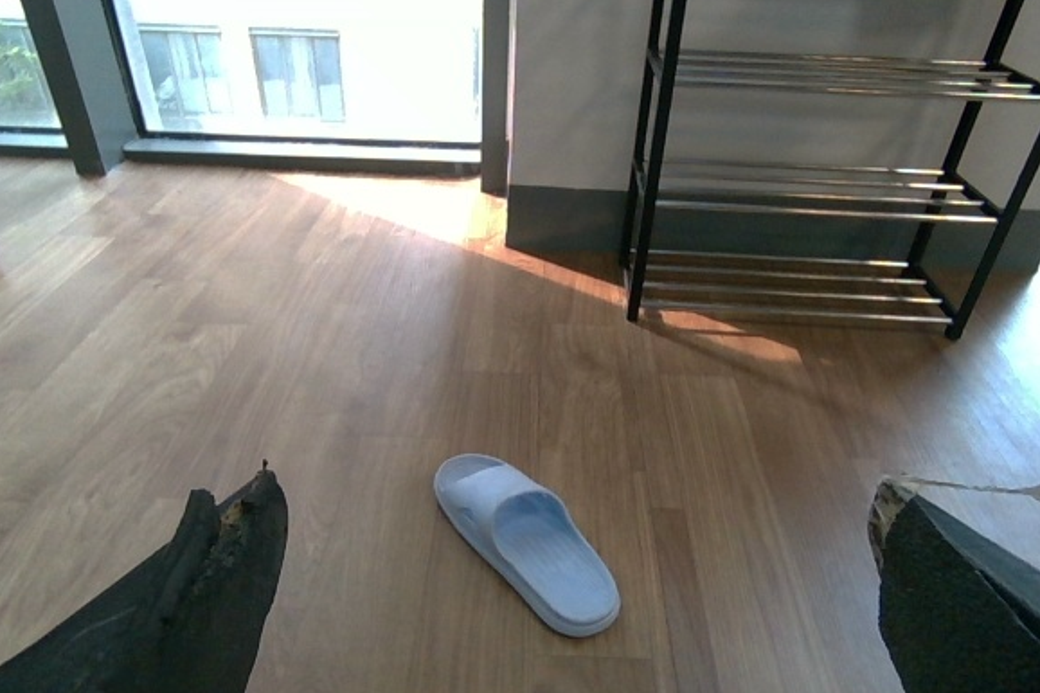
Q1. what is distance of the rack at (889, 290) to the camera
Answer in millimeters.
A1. roughly 1206 mm

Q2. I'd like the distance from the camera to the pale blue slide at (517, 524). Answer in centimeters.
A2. roughly 71.2 cm

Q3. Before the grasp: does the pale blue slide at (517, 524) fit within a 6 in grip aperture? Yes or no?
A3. yes

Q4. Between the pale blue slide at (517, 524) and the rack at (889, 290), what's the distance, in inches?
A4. roughly 33.4 in

